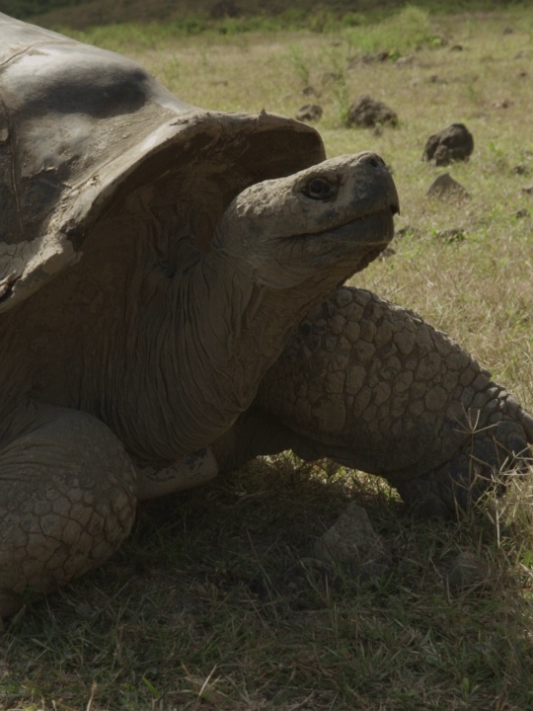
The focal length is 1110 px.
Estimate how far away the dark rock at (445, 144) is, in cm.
687.9
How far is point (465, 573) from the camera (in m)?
2.402
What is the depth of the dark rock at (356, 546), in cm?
249.0
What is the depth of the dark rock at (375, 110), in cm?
827.3
